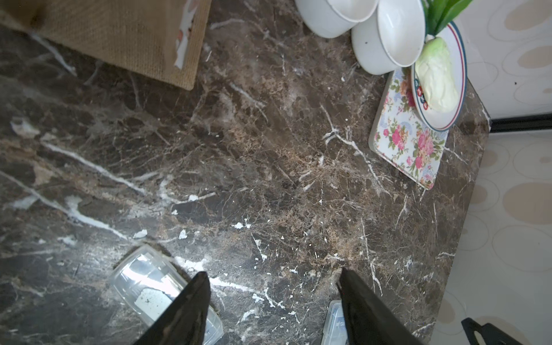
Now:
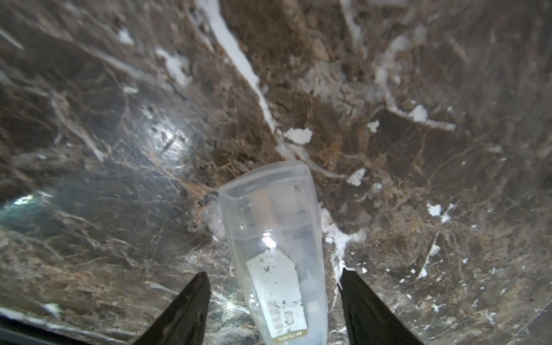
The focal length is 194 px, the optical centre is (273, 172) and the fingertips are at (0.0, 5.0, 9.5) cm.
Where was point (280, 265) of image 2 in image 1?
[154, 295]
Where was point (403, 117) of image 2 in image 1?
[186, 202]
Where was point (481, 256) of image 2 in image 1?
[290, 230]
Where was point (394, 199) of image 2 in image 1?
[211, 232]
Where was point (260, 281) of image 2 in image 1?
[147, 309]
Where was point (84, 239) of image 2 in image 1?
out of view
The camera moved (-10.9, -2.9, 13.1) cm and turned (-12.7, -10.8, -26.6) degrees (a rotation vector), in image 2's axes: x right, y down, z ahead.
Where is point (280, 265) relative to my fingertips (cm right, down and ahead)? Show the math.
Same point in image 1: (154, 295)
Lens distortion: small
Without the rotation = (154, 295) rotated by (12.7, 10.8, 26.6) degrees = (180, 188)
Shift in x = 180 - 280 = -100 px
Pixels from centre = 180 - 273 = -93 px
Depth = (focal length * move right - pixels from centre * move ahead) / shift = (194 * (-10.9) - (-93) * 13.1) / (-100) = (-2114.6 - (-1218.3)) / (-100) = -896.3 / (-100) = 9.0 cm
Right of the camera: about 0.3 cm
Down from the camera: about 4.0 cm
From the fingertips = (right, down, depth) - fingertips = (0.3, 4.0, 9.0) - (0.0, 5.0, 9.5) = (0.3, -1.0, -0.5) cm
Between the fingers? maybe
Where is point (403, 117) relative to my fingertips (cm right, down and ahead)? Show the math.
Same point in image 1: (186, 202)
Lens distortion: small
Without the rotation = (186, 202) rotated by (12.7, 10.8, 26.6) degrees = (231, 128)
Shift in x = 231 - 403 = -172 px
Pixels from centre = 231 - 273 = -42 px
Depth = (focal length * move right - pixels from centre * move ahead) / shift = (194 * (-10.9) - (-42) * 13.1) / (-172) = (-2114.6 - (-550.2)) / (-172) = -1564.4 / (-172) = 9.1 cm
Right of the camera: about 6.1 cm
Down from the camera: about -2.4 cm
From the fingertips = (right, down, depth) - fingertips = (6.1, -2.4, 9.1) - (0.0, 5.0, 9.5) = (6.1, -7.4, -0.4) cm
Between the fingers? no
